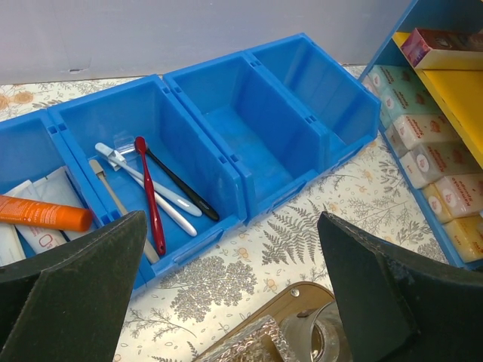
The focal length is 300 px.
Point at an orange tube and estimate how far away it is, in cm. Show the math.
Position in the image: (24, 211)
Edge pixels: (43, 226), (47, 203)
Size in pixels = sqrt((47 - 43)**2 + (226 - 203)**2) = 23 px
Physical size ~ 2.8 cm
Depth = focal length * physical size / size in pixels = 300 * 2.8 / 23 = 36.5 cm
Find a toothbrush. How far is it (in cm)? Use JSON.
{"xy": [139, 143], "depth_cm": 44.8}
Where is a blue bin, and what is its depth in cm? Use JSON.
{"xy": [139, 107], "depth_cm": 43.1}
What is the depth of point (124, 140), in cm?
45.8
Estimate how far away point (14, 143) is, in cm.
35.2
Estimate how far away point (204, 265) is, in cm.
41.2
